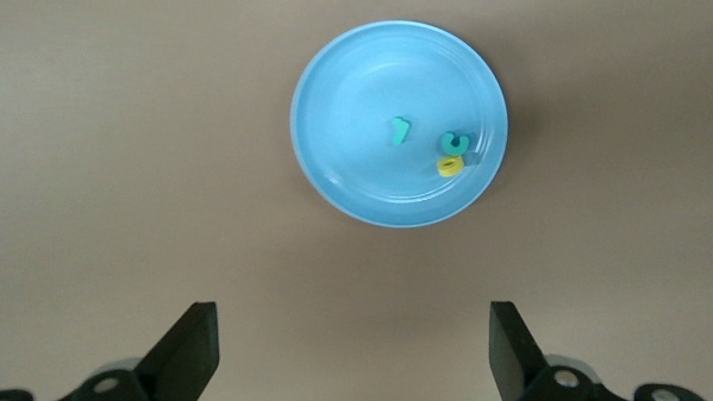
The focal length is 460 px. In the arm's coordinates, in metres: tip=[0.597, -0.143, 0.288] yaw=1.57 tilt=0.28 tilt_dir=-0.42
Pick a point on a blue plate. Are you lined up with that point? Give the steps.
Blue plate: at (385, 71)
Where the gripper would land: (407, 102)
Error right in the image ≈ -0.021 m
Error up in the image ≈ 0.029 m
Image right, in the arm's axes = (cos(yaw), sin(yaw)) = (cos(1.57), sin(1.57)) = (0.001, 1.000)
Image up, in the arm's axes = (-sin(yaw), cos(yaw)) = (-1.000, 0.001)
Move = error right × image right + error up × image up = -0.021 × (0.001, 1.000) + 0.029 × (-1.000, 0.001) = (-0.029, -0.021) m
Target = tip + move = (0.597, -0.143) + (-0.029, -0.021) = (0.568, -0.164) m
Length of the move = √((-0.029)² + (-0.021)²) = 0.036 m
Lined up (within 0.02 m)? 0.036 ≥ 0.02, so no
